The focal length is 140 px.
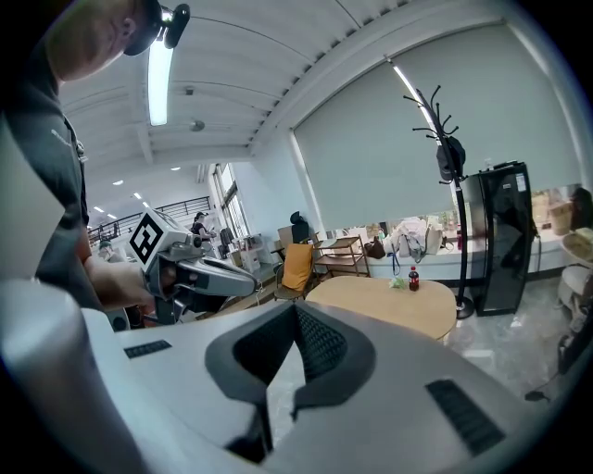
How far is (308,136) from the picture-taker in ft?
6.352

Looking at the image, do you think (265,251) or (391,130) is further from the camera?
(265,251)

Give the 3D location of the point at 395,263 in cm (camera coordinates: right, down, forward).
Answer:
(106.8, 33.1, 134.2)

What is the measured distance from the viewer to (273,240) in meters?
3.053

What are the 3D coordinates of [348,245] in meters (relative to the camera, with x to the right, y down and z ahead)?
(0.516, 0.126, 1.371)

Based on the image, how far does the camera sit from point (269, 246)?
3.191 metres

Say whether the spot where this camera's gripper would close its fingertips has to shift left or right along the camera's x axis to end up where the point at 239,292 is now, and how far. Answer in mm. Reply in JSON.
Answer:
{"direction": "left", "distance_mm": 72}

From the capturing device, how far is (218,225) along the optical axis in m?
6.648

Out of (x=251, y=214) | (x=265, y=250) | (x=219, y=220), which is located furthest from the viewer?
(x=219, y=220)

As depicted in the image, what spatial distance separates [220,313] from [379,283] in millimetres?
2066

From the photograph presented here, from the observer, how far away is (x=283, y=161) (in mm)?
2174

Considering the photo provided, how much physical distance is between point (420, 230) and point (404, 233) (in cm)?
18.5

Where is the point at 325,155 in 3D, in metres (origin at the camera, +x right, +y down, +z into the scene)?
(0.396, -1.115, 1.839)

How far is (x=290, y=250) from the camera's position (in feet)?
5.270

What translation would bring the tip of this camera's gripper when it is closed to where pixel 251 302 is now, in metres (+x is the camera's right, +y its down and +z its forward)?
(-0.687, 0.975, 1.796)

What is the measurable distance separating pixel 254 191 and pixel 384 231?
2.768 metres

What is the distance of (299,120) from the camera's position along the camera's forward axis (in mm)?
1879

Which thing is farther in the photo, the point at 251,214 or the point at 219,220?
the point at 219,220

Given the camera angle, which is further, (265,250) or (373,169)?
(265,250)

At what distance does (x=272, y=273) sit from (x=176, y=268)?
251.3 cm

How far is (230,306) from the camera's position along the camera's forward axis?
1.856 meters

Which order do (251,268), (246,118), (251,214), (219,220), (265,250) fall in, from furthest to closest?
(219,220), (251,214), (265,250), (251,268), (246,118)

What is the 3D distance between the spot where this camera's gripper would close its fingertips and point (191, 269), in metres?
0.141

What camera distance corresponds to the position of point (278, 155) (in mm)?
2223

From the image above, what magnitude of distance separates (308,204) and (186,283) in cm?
203.0

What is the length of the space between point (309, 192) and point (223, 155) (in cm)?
184.9

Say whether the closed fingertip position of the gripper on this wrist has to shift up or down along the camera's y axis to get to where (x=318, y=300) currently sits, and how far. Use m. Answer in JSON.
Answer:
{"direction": "down", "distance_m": 0.450}
